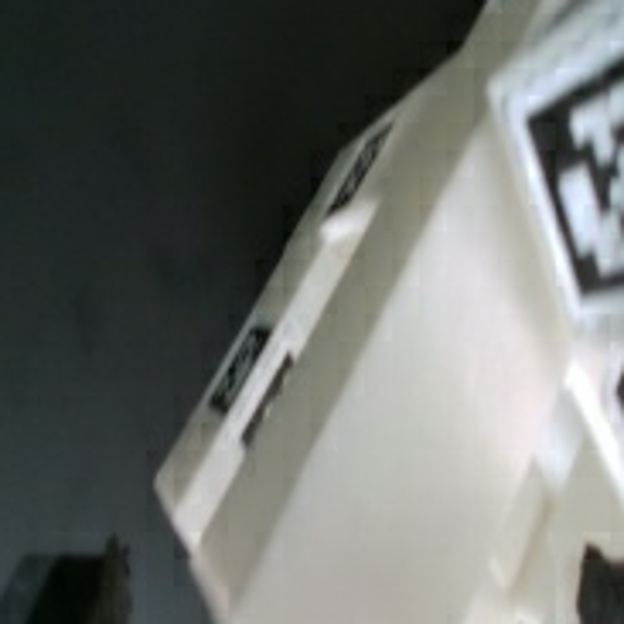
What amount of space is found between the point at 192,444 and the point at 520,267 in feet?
0.362

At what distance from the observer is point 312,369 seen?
10.6 cm

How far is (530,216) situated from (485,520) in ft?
0.108

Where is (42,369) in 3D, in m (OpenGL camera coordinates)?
(-0.096, -0.012, -0.194)

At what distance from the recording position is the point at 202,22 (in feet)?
0.596

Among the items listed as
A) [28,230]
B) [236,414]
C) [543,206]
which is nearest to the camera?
[543,206]

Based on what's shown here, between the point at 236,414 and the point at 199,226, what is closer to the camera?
the point at 236,414

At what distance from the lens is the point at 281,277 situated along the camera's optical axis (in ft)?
0.604

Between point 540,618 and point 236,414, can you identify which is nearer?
point 236,414

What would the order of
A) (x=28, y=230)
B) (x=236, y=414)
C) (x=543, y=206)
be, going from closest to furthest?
(x=543, y=206), (x=236, y=414), (x=28, y=230)

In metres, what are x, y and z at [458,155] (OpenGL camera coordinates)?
(0.027, 0.016, -0.100)

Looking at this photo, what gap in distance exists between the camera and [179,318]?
0.194 meters

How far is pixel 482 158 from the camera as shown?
99mm

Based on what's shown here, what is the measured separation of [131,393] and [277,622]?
0.124m

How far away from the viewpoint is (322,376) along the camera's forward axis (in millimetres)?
101

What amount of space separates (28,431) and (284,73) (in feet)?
0.385

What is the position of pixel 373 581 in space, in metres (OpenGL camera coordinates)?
(0.011, -0.026, -0.094)

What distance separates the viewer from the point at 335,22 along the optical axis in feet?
0.604

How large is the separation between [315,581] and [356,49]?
0.123 m

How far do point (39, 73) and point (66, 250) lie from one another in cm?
3.4

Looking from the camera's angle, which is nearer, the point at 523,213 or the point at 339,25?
the point at 523,213

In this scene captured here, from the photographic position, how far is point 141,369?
19.6 centimetres

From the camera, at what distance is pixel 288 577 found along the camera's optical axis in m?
0.089
